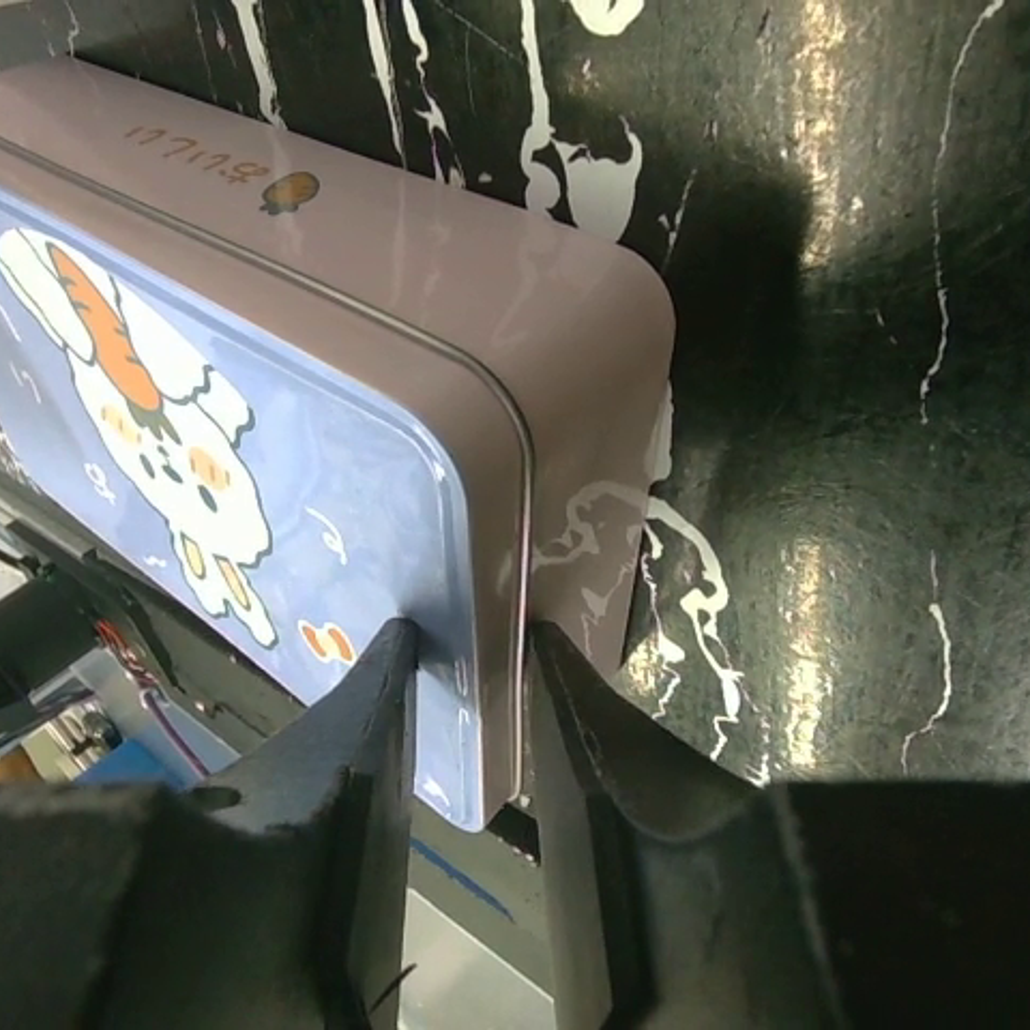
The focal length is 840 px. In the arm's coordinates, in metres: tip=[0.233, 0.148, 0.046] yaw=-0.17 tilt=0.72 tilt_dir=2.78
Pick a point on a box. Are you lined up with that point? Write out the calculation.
Box: pixel (337, 387)
Going straight down, the gripper lands at: (477, 633)
Gap right in the image ≈ -0.013 m
Gap up in the image ≈ 0.053 m
Image right, in the arm's axes = (cos(yaw), sin(yaw)) = (cos(-0.17), sin(-0.17)) = (0.986, -0.169)
Image up, in the arm's axes = (-sin(yaw), cos(yaw)) = (0.169, 0.986)
Move = gap right × image right + gap up × image up = -0.013 × (0.986, -0.169) + 0.053 × (0.169, 0.986) = (-0.004, 0.054) m
Target = tip + move = (0.233, 0.148) + (-0.004, 0.054) = (0.229, 0.202) m
Distance to move = √((-0.004)² + 0.054²) = 0.054 m
Lined up (within 0.02 m)? 0.054 ≥ 0.02, so no
